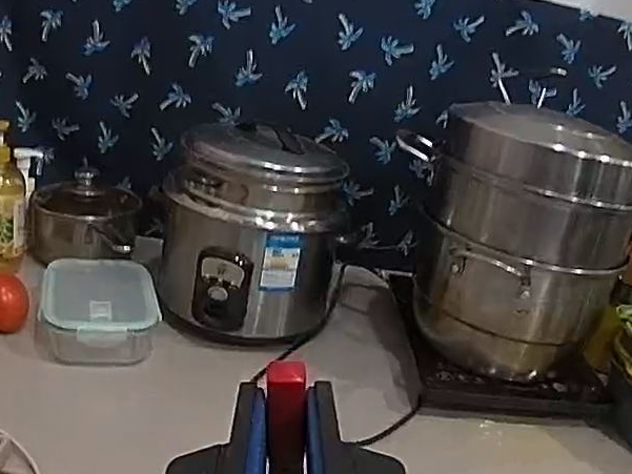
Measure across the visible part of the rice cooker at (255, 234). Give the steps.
Physical size ≈ 22.9 cm
Opposite edges: (164, 230), (337, 239)
Apparent size = √((337 - 164)² + (239 - 230)²) = 173 px
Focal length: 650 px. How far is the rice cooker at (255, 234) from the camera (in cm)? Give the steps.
Depth = focal length × physical size / apparent size = 650 × 22.9 / 173 = 86.0 cm
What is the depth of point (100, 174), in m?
1.111
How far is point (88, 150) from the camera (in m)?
1.109
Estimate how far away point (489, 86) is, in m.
1.019
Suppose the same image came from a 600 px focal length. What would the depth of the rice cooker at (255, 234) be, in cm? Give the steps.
Depth = focal length × physical size / apparent size = 600 × 22.9 / 173 = 79.4 cm
